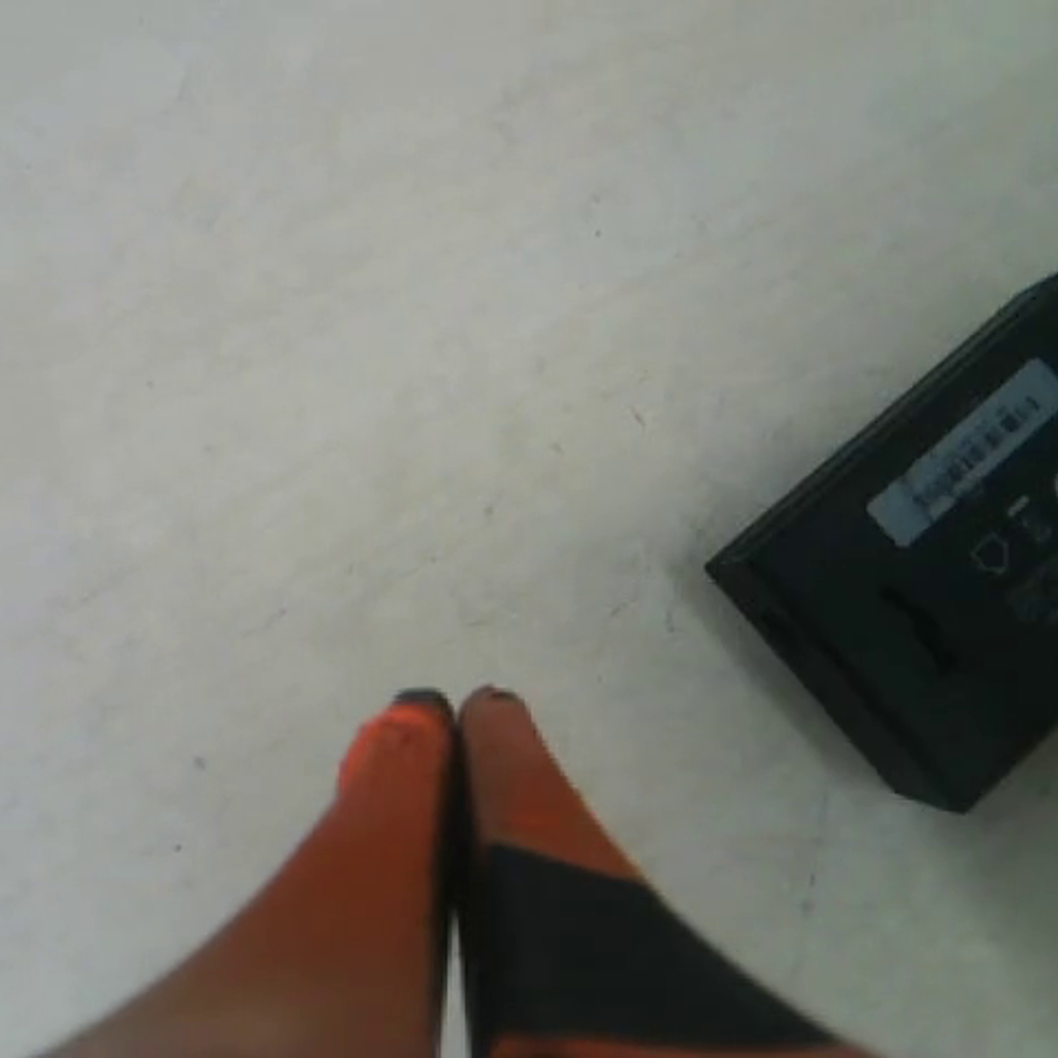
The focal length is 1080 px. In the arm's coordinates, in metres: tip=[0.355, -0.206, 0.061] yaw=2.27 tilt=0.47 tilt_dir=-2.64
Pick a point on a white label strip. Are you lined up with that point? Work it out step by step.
White label strip: at (1034, 395)
Going straight down, the gripper lands at: (421, 707)
Gap right in the picture ≈ 0.096 m
Gap up in the picture ≈ 0.052 m
Picture right, in the arm's axes = (cos(yaw), sin(yaw)) = (cos(2.27), sin(2.27)) = (-0.644, 0.765)
Picture up, in the arm's axes = (-sin(yaw), cos(yaw)) = (-0.765, -0.644)
Move = gap right × picture right + gap up × picture up = 0.096 × (-0.644, 0.765) + 0.052 × (-0.765, -0.644) = (-0.102, 0.040) m
Target = tip + move = (0.355, -0.206) + (-0.102, 0.040) = (0.253, -0.166) m
Distance to move = √((-0.102)² + 0.040²) = 0.110 m
Lined up (within 0.02 m)? 0.110 ≥ 0.02, so no
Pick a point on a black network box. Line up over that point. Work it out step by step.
Black network box: at (955, 578)
Going straight down, the gripper lands at: (421, 707)
Gap right in the picture ≈ 0.081 m
Gap up in the picture ≈ 0.022 m
Picture right, in the arm's axes = (cos(yaw), sin(yaw)) = (cos(2.27), sin(2.27)) = (-0.644, 0.765)
Picture up, in the arm's axes = (-sin(yaw), cos(yaw)) = (-0.765, -0.644)
Move = gap right × picture right + gap up × picture up = 0.081 × (-0.644, 0.765) + 0.022 × (-0.765, -0.644) = (-0.069, 0.048) m
Target = tip + move = (0.355, -0.206) + (-0.069, 0.048) = (0.286, -0.158) m
Distance to move = √((-0.069)² + 0.048²) = 0.084 m
Already lined up (within 0.02 m)? 0.084 ≥ 0.02, so no
